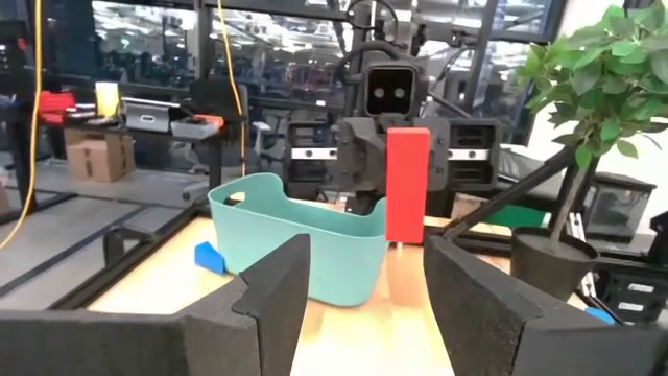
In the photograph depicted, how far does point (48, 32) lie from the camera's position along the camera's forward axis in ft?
10.600

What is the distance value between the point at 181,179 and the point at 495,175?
3.539 meters

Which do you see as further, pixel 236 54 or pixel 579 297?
pixel 236 54

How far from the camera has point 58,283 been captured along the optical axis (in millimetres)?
1691

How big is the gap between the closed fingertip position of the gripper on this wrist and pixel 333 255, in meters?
0.326

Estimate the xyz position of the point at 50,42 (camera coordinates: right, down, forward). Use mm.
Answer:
(-2790, -1450, 3255)

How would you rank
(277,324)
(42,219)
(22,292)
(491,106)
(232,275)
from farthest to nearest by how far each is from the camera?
(491,106) → (42,219) → (22,292) → (232,275) → (277,324)

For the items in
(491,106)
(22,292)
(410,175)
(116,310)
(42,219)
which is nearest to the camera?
(410,175)

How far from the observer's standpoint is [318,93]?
334.5 centimetres

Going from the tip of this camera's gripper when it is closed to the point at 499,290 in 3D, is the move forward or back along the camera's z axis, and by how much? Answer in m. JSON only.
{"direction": "back", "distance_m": 0.042}

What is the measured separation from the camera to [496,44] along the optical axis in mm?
3125

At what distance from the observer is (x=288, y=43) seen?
10.646ft

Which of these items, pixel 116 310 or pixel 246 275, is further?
pixel 116 310

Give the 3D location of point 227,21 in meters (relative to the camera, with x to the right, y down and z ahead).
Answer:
(-1.050, -1.618, 3.196)

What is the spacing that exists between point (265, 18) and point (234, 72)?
594mm

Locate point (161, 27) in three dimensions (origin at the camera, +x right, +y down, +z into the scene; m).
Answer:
(-1.676, -1.558, 3.186)

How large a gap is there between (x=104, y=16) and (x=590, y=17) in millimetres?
4167

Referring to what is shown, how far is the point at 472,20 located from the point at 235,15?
2.200 m

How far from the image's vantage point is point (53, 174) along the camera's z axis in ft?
10.180

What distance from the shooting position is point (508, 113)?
10.753 feet

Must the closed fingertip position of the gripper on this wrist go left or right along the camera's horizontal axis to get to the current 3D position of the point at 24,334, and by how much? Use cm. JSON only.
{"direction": "left", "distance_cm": 4.3}

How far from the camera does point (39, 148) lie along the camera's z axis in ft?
11.004

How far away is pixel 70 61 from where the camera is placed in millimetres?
3309

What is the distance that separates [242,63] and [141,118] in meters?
1.772

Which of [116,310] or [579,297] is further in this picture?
[579,297]

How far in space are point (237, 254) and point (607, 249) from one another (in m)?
0.764

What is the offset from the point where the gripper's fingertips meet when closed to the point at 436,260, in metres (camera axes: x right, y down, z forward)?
(0.017, 0.000, -0.017)
